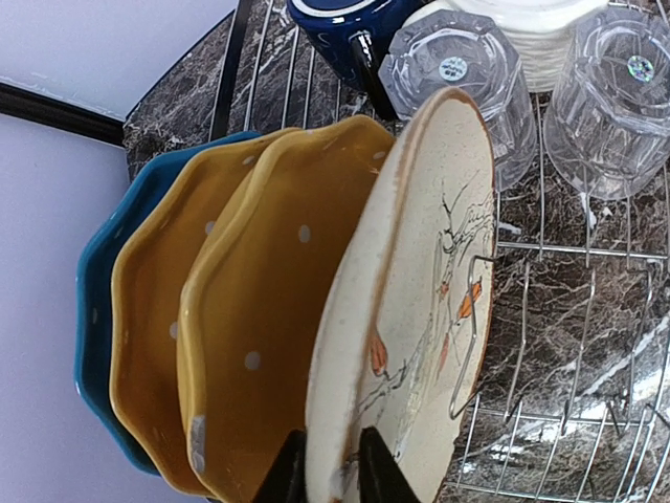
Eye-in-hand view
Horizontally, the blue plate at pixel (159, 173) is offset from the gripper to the left.
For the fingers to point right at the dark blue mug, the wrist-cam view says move up.
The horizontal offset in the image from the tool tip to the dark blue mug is 1.1 centimetres to the right.
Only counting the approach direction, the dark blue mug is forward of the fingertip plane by 14.8 centimetres.
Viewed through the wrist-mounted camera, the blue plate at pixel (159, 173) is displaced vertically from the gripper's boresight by 6.2 centimetres up.
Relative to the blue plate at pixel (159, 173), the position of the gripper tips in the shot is lower.
